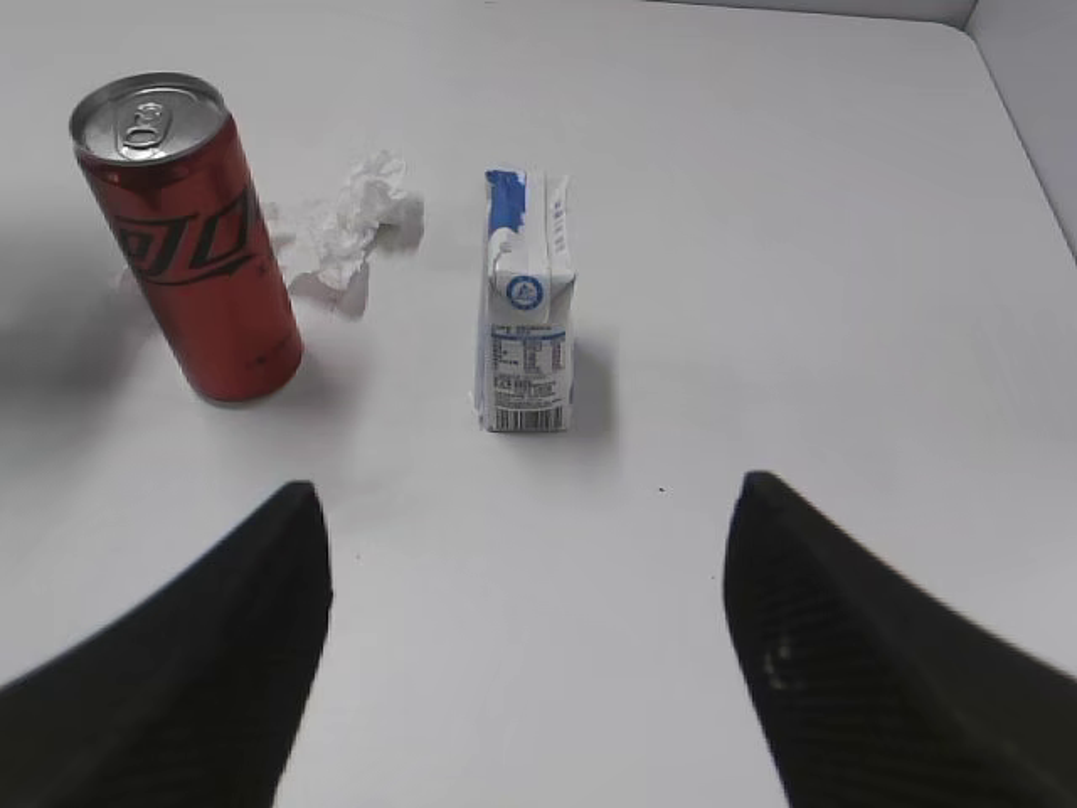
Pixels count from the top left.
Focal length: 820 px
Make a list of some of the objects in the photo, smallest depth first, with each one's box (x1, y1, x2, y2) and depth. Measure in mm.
1. red soda can: [71, 72, 303, 402], 284 mm
2. white blue carton: [475, 170, 576, 433], 331 mm
3. crumpled white tissue: [263, 152, 422, 318], 420 mm

